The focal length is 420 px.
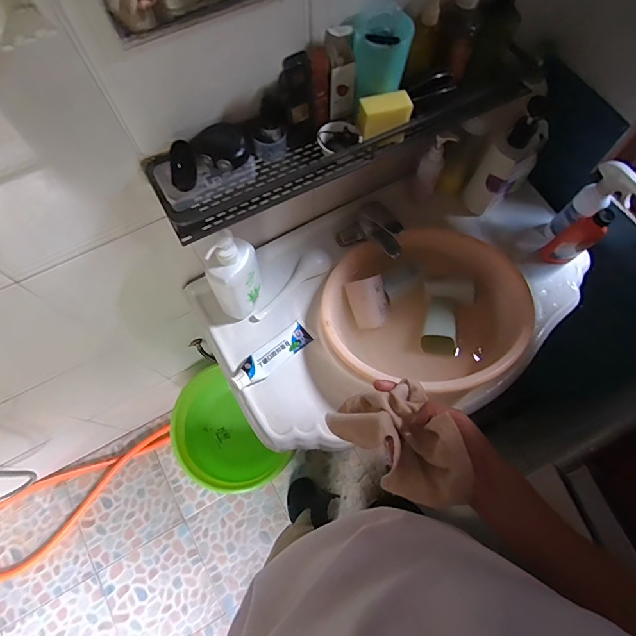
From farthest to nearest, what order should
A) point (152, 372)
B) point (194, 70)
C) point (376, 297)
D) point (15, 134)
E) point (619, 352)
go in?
point (15, 134) → point (152, 372) → point (619, 352) → point (376, 297) → point (194, 70)

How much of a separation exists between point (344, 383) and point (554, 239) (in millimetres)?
509

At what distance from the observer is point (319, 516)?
4.649ft

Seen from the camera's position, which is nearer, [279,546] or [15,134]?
[279,546]

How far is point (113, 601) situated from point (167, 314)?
946mm

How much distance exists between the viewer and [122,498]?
145.7 centimetres

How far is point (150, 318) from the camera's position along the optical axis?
130.2 cm

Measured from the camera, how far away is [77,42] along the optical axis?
0.407 m

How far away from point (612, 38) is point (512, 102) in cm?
19.3

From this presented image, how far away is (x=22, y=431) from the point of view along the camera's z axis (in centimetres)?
105.7

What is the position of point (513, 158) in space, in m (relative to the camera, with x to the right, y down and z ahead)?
(0.349, -0.285, 0.743)

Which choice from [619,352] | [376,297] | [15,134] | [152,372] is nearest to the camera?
[376,297]

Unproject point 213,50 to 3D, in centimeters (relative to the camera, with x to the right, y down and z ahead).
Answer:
(-12.7, -32.7, 51.1)

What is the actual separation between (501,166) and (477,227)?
0.524 feet

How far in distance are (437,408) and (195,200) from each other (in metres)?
0.415

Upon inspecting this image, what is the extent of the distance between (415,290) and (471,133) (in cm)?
30.6

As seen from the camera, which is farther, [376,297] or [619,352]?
[619,352]

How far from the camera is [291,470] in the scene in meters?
1.455

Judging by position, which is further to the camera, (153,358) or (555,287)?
(153,358)

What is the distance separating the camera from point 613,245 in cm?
89.0

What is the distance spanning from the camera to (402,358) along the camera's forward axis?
2.697 feet

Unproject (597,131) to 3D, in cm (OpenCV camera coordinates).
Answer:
(52.2, -34.8, 78.0)

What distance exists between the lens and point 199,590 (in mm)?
1345
